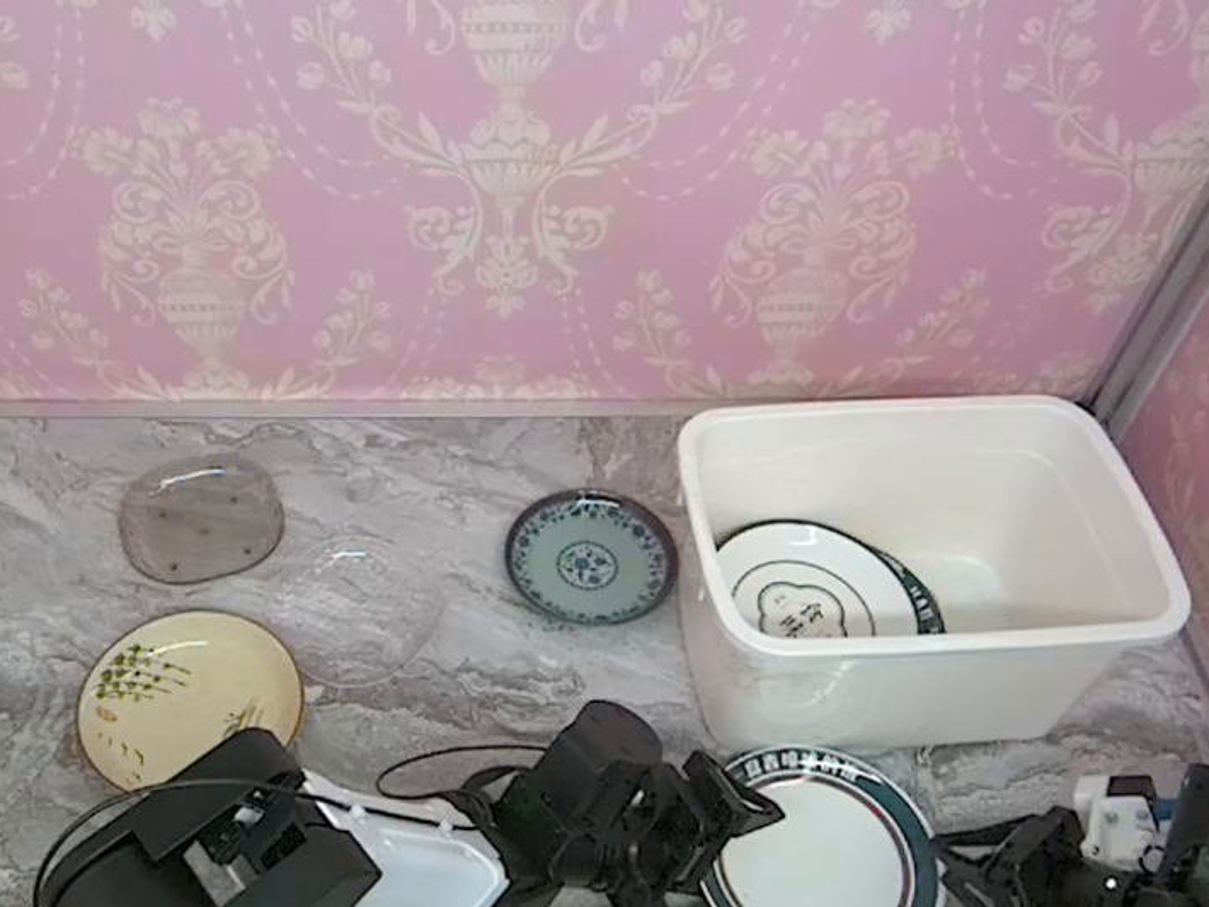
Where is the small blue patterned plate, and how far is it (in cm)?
(590, 553), 112.2 cm
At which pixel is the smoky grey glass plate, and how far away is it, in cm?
(184, 519), 115.6 cm
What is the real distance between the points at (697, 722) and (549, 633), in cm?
14.4
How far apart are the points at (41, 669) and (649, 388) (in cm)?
63.5
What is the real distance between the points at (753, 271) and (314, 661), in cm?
52.9
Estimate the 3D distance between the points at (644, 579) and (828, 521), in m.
0.162
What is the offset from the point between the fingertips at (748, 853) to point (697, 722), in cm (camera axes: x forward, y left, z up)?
11.1, 1.4, 7.7
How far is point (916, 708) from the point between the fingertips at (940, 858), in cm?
13.9
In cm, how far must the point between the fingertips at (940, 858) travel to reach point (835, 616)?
21.8
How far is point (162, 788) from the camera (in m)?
0.560
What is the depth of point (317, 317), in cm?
118.9
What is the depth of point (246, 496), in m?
1.167
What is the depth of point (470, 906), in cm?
69.4
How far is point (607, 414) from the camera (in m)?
1.248
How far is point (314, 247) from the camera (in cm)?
111.8
